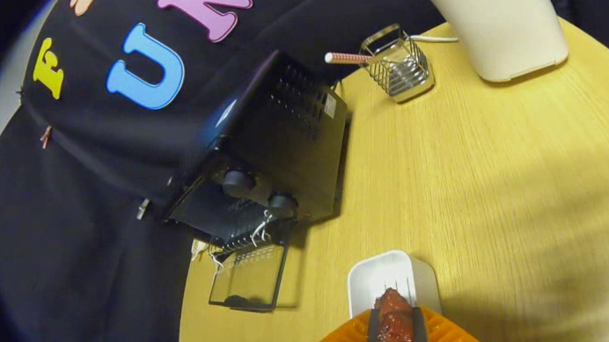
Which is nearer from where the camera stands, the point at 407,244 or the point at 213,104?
the point at 407,244

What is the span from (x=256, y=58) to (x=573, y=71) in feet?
2.476

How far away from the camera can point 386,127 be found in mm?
429

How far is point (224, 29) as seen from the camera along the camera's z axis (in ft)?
2.338

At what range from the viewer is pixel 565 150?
0.185 meters

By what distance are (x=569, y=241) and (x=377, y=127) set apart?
344 mm

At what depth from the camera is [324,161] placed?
16.05 inches

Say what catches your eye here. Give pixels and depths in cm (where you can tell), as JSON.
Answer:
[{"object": "small wire basket", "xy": [398, 63]}, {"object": "black toaster oven", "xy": [270, 149], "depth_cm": 34.9}, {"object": "white rectangular dish", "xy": [377, 274], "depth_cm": 24.4}, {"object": "white pop-up toaster", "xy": [495, 13], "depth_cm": 20.0}, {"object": "wooden table", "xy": [542, 220], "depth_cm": 17.6}]

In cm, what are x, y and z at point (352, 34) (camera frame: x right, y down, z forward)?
(9.5, -40.5, 66.3)

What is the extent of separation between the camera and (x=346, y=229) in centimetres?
37.0

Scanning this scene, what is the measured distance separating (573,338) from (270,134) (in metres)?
0.389

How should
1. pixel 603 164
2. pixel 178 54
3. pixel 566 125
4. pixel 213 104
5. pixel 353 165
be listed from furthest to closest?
pixel 213 104
pixel 178 54
pixel 353 165
pixel 566 125
pixel 603 164

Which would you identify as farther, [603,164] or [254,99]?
[254,99]

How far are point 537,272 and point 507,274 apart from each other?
27 millimetres

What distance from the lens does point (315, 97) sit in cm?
45.9

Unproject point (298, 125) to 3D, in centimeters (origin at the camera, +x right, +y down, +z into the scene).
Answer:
(-1.0, -7.3, 40.3)

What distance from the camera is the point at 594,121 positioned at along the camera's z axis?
169 mm

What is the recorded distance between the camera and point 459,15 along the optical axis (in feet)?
0.728
